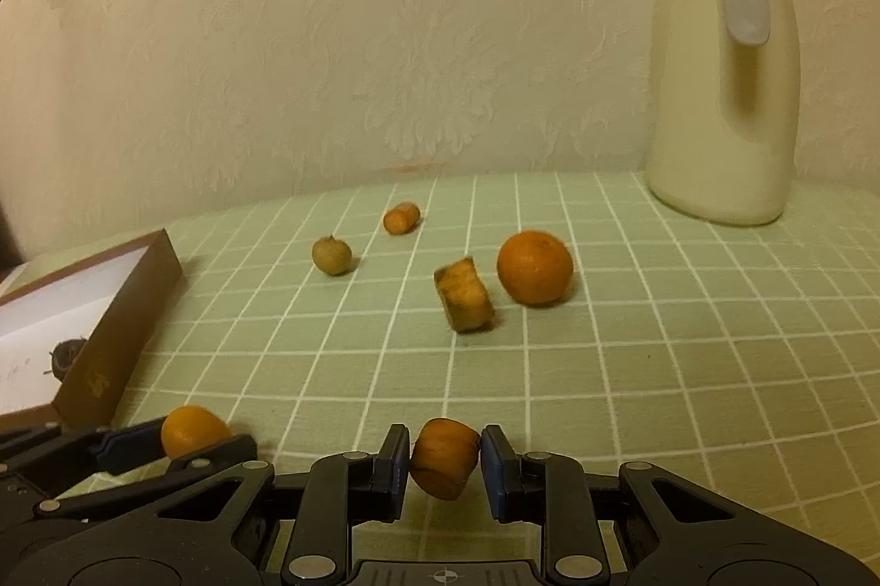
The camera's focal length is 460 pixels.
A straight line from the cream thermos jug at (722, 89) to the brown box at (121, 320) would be 43.8 cm long.
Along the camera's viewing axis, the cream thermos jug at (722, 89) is 23.8 cm out.
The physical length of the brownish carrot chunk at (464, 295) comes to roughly 3.7 cm.
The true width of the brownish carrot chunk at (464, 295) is 2.3 cm.
